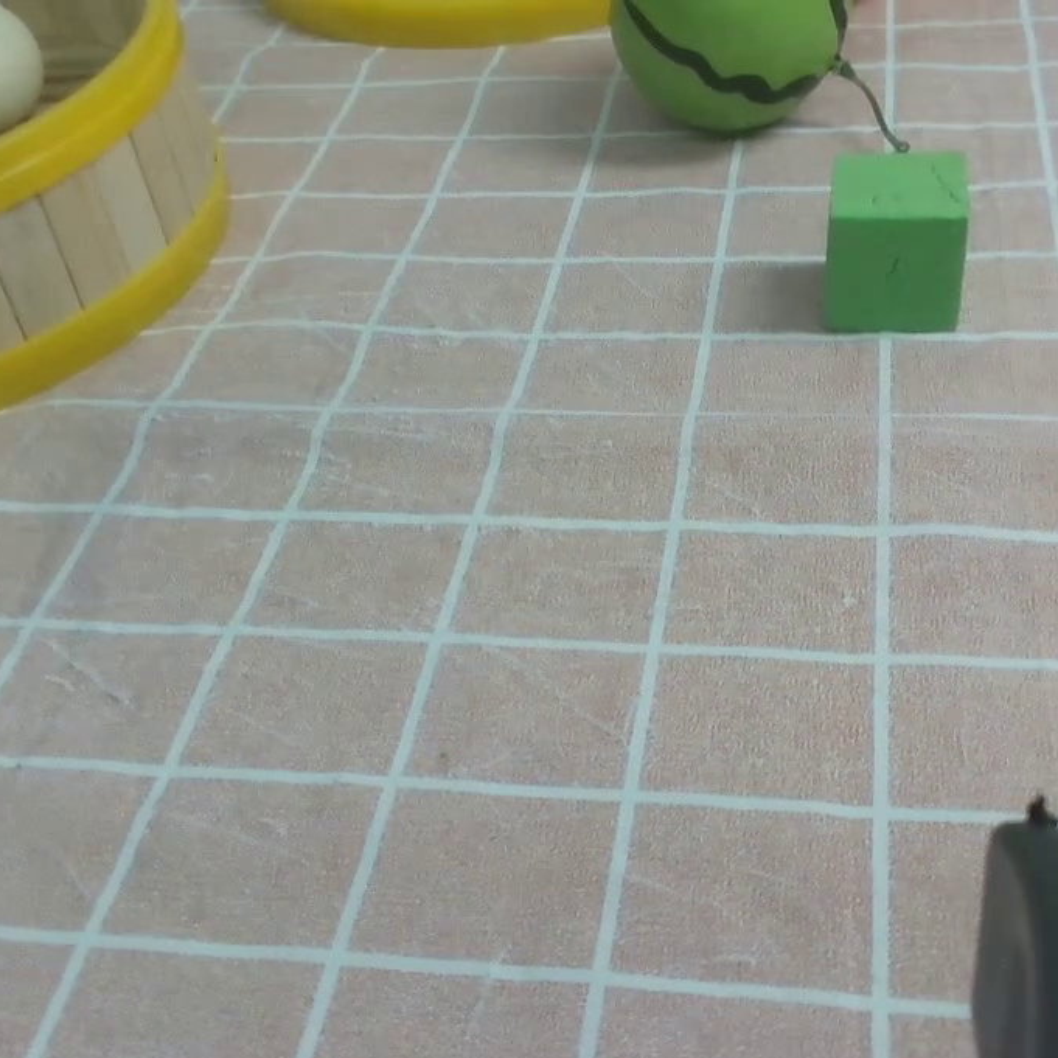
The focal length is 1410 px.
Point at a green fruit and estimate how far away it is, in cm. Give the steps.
Position in the image: (734, 55)
Endpoints: (622, 68), (839, 68)
Span in pixels = 839 - 622 = 217 px
Actual span ≈ 7.0 cm
Depth = focal length · actual span / span in pixels = 1410 · 7.0 / 217 = 45.5 cm
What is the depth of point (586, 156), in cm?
47.8
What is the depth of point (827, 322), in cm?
39.0
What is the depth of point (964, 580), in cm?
31.3
